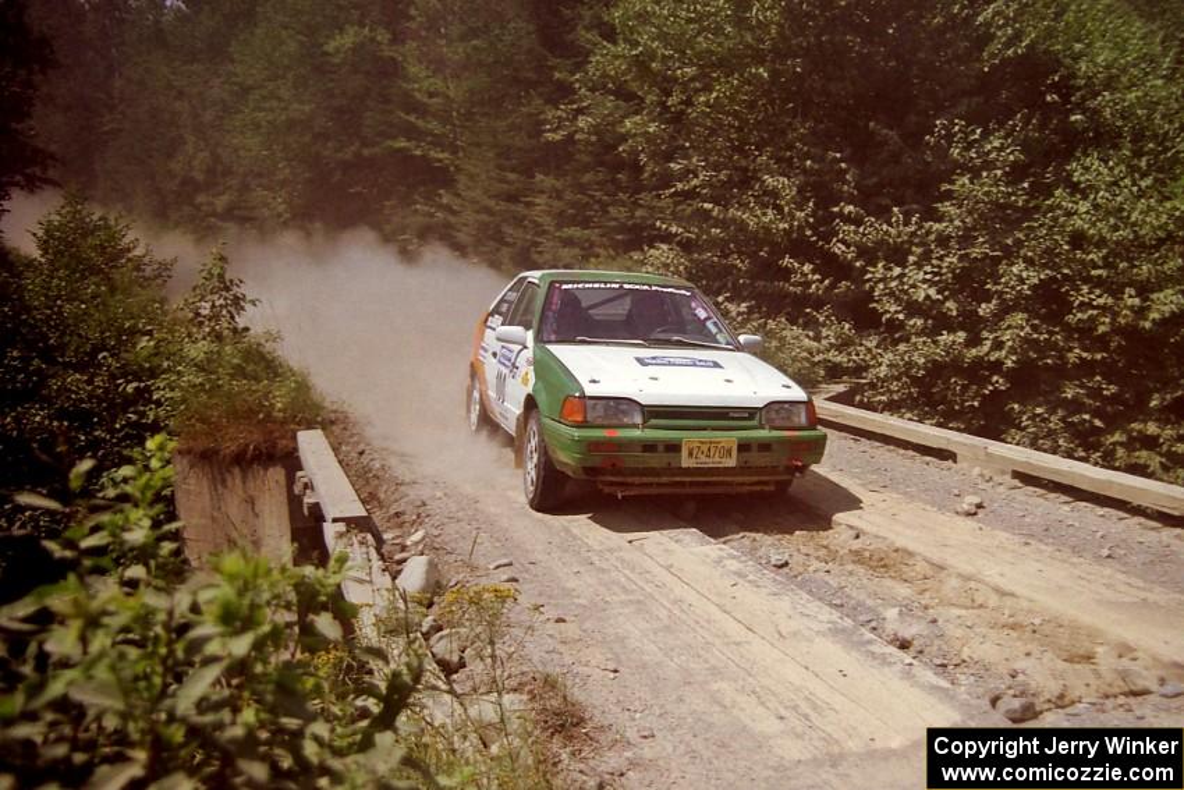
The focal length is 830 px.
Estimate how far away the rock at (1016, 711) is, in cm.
323.0
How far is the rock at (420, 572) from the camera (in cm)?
450.8
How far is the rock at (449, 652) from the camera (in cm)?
368.9
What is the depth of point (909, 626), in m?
4.105
